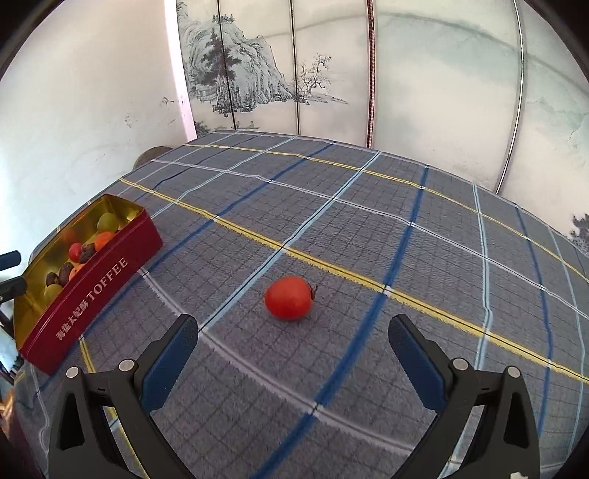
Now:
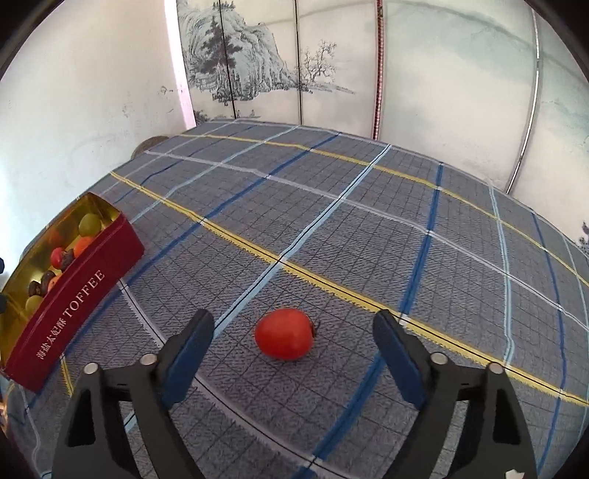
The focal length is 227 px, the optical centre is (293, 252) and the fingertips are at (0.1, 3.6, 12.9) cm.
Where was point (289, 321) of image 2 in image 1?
[293, 288]
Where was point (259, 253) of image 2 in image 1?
[266, 242]
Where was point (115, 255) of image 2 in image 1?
[136, 247]
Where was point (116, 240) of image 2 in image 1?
[137, 234]
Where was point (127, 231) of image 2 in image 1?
[148, 226]
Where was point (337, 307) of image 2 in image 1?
[331, 281]
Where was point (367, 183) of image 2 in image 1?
[357, 185]
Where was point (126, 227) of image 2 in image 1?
[147, 222]
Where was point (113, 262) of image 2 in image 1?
[134, 253]
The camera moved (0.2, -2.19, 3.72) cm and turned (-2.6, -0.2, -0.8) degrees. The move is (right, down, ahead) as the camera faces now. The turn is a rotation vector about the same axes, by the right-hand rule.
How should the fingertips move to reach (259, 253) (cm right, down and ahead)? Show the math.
In image 1: (266, 242)
Lens distortion: small
Corrected for the turn = (266, 242) rotated by (2.6, 0.2, 0.8) degrees = (267, 231)
Shift in y = 231 - 253 = -22 px
Pixels from centre = 231 - 252 = -21 px
Depth = (focal length * move down - pixels from centre * move ahead) / shift = (227 * (-2.19) - (-21) * 3.72) / (-22) = (-497.13 - (-78.12)) / (-22) = -419.01 / (-22) = 19.0 cm
Right of the camera = (x - centre x) * depth / focal length = (259 - 293) * 19.0 / 227 = -2.8 cm
Down from the camera = (y - centre y) * depth / focal length = (253 - 252) * 19.0 / 227 = 0.1 cm
From the fingertips = (right, down, depth) - fingertips = (-2.8, 0.1, 19.0) - (0.1, 3.6, 12.9) = (-2.9, -3.5, 6.1) cm
Between the fingers? no
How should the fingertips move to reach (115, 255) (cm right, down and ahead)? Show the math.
In image 1: (136, 247)
Lens distortion: too large to triangulate
Estimated depth: about 16.6 cm
Right of the camera: about -16.8 cm
Down from the camera: about 0.2 cm
From the fingertips = (right, down, depth) - fingertips = (-16.8, 0.2, 16.6) - (0.1, 3.6, 12.9) = (-16.9, -3.4, 3.7) cm
Between the fingers? no
